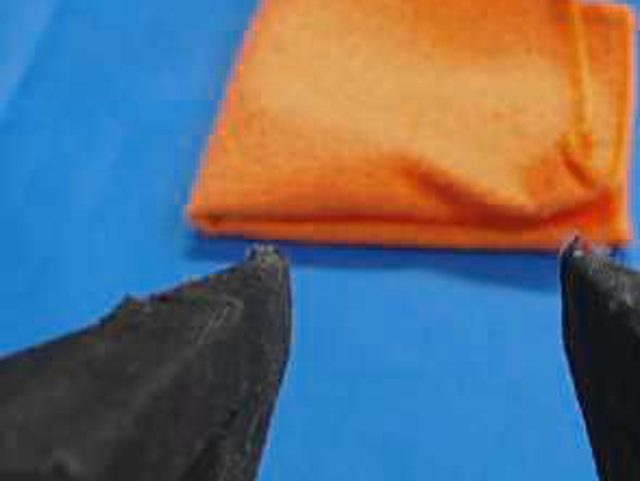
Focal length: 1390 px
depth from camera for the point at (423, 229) approx. 18 in
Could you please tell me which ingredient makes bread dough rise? Yeast
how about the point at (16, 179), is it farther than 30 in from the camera no
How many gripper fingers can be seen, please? Two gripper fingers can be seen.
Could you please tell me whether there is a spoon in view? No, there isn't.
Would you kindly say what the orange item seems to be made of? Soft fabric
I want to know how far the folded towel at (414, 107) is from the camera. approx. 19 in
